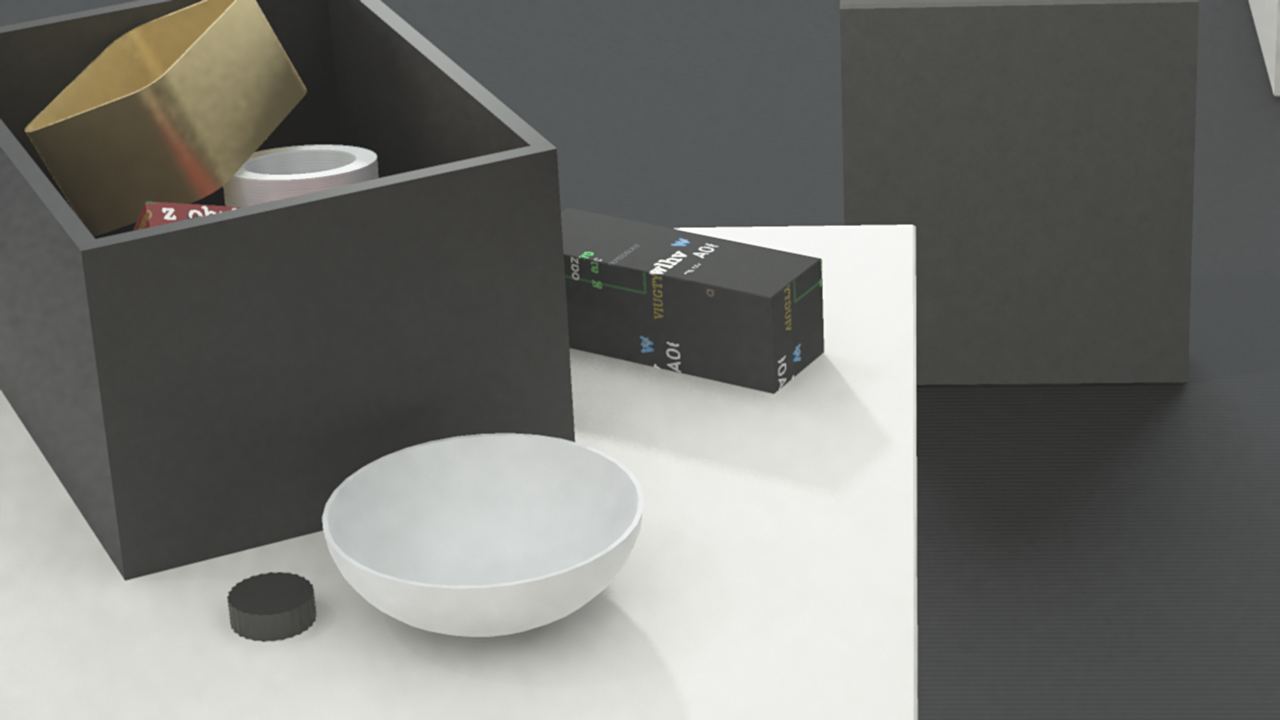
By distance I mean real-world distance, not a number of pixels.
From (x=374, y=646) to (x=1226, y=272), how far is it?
2.51 m

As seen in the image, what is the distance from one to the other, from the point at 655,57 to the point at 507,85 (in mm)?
241

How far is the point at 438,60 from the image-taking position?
216.1 cm

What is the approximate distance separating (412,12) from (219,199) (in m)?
2.94

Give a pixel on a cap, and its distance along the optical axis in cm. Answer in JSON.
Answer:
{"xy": [271, 606], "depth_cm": 193.4}

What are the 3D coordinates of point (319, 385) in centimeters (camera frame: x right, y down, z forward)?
(-19.5, 1.6, 201.0)

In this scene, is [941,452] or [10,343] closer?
[10,343]

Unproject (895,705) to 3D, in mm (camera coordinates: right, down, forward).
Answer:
(142, 192, 1838)

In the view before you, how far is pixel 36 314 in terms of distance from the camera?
6.809 ft

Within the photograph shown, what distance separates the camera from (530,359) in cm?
206.6

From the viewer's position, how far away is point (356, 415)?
2.03 m

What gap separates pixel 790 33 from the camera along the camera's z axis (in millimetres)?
5108

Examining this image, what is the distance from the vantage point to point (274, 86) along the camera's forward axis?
2.22 metres

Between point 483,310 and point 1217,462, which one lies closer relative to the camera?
point 483,310

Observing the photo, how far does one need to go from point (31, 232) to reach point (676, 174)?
263.5 cm

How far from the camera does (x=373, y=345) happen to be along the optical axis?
201.5 cm

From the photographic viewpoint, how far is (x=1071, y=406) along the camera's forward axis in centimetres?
393.0

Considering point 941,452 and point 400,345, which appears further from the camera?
point 941,452
